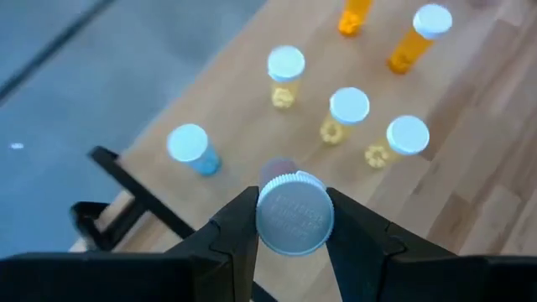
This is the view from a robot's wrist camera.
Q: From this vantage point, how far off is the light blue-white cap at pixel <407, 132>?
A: 18.1 centimeters
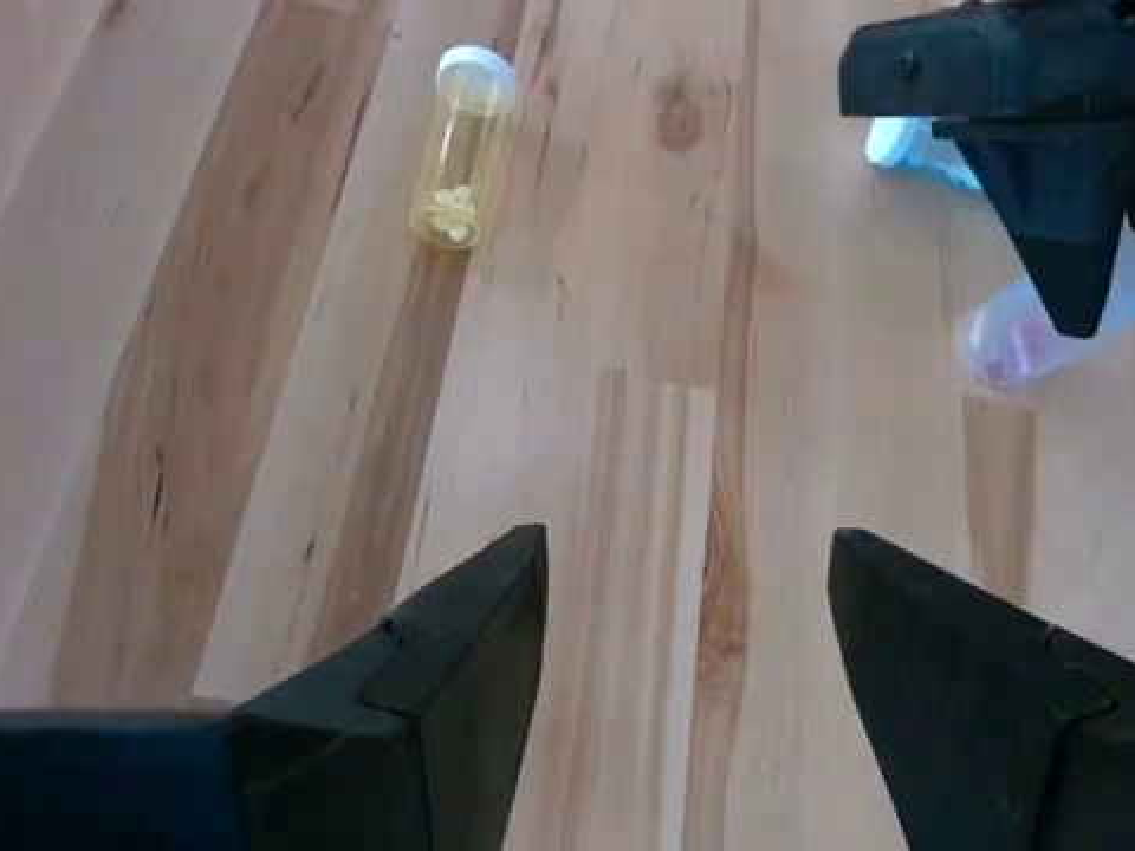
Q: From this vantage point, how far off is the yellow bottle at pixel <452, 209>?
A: 24.8 centimeters
